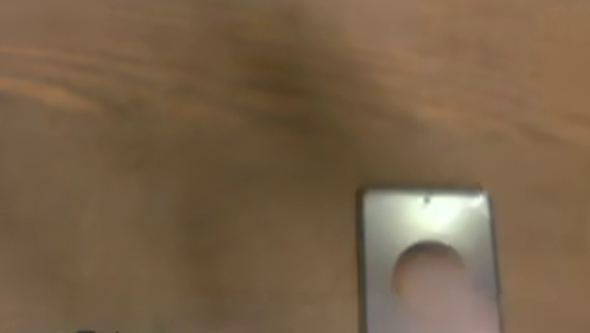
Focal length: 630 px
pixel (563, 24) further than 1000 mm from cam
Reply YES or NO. NO
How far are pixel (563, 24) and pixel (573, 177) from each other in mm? 117 mm
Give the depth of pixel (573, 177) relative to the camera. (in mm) 376 mm
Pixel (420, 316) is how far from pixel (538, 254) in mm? 83 mm
